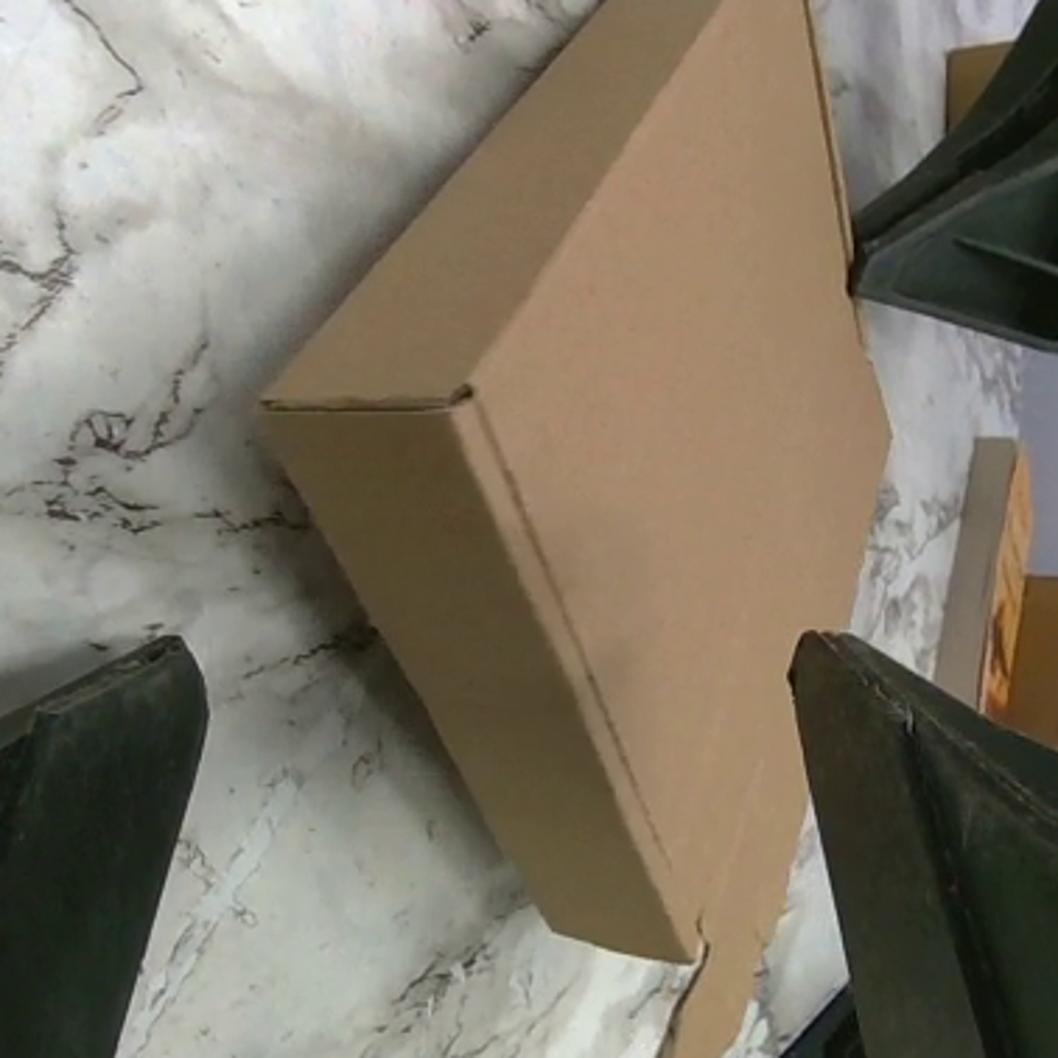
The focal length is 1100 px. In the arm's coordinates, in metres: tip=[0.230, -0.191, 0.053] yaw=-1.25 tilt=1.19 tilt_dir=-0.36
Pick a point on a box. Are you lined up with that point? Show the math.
Box: pixel (580, 438)
Where the gripper would land if lowered vertically: (261, 628)
Gap right in the image ≈ 0.020 m
Gap up in the image ≈ 0.030 m
Image right, in the arm's axes = (cos(yaw), sin(yaw)) = (cos(-1.25), sin(-1.25)) = (0.315, -0.949)
Image up, in the arm's axes = (-sin(yaw), cos(yaw)) = (0.949, 0.315)
Move = gap right × image right + gap up × image up = 0.020 × (0.315, -0.949) + 0.030 × (0.949, 0.315) = (0.035, -0.010) m
New position = tip + move = (0.230, -0.191) + (0.035, -0.010) = (0.265, -0.201) m
Distance to move = √(0.035² + (-0.010)²) = 0.036 m
Lined up (within 0.02 m)? 0.036 ≥ 0.02, so no
